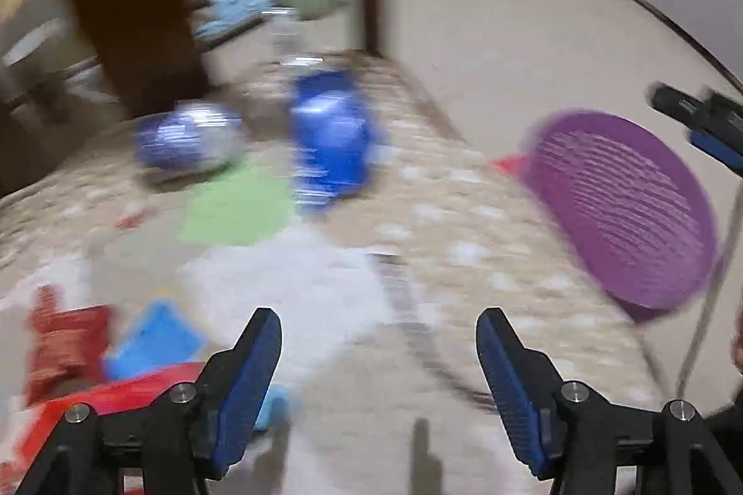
Moving the purple basket seen at <635, 215> horizontally to reach the blue packet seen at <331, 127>: right or left?
a: right b: left
b
Compared with 0.9 in, is the blue packet wider?
a: No b: Yes
b
Taking the blue packet as the starting point, is the purple basket seen at <635, 215> up or down in the frame?
a: up b: down
b
hey, quick one: if someone slid the blue packet over to the purple basket seen at <635, 215>, would it be getting closer to the camera or farther from it?
a: closer b: farther
b
